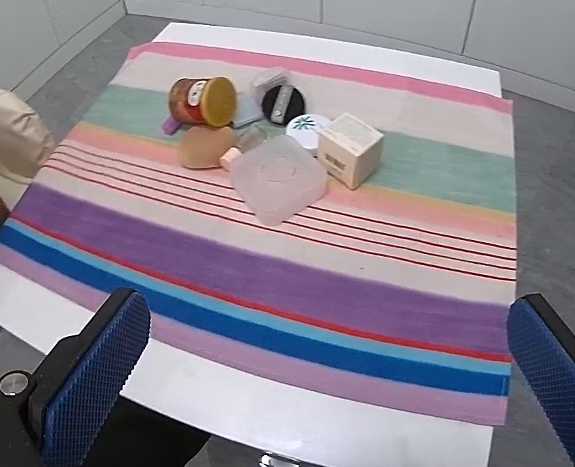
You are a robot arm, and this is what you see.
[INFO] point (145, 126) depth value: 0.504 m
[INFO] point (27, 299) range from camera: 0.381 m
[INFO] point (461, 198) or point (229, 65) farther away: point (229, 65)
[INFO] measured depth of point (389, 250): 0.395 m
